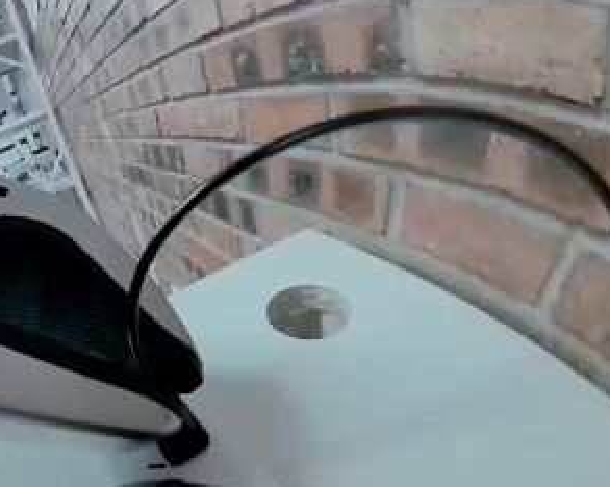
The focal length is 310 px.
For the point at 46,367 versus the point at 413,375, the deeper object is the point at 413,375.
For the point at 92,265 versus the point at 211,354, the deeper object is the point at 211,354.
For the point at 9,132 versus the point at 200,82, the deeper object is the point at 9,132.
